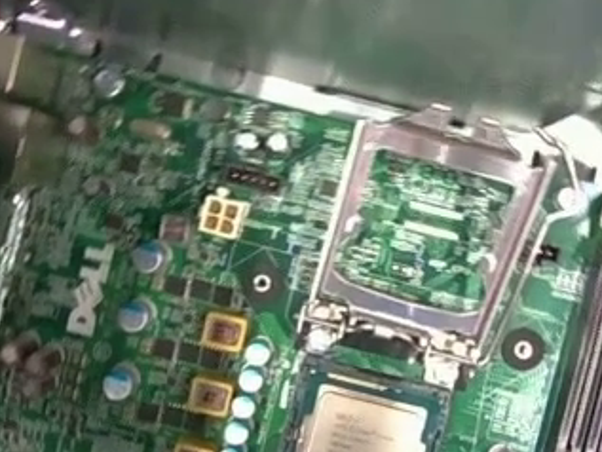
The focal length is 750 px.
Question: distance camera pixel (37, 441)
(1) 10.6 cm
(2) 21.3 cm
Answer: (2) 21.3 cm

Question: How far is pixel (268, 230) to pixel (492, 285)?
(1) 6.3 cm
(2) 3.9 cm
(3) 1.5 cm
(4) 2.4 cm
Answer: (1) 6.3 cm

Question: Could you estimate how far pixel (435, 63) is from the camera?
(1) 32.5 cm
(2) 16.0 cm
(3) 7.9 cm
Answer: (2) 16.0 cm

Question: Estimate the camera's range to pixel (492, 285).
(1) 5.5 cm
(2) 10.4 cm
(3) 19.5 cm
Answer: (3) 19.5 cm

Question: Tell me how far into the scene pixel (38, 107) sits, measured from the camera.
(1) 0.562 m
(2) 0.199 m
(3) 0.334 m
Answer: (2) 0.199 m

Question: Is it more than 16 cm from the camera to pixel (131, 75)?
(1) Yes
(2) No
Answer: (1) Yes

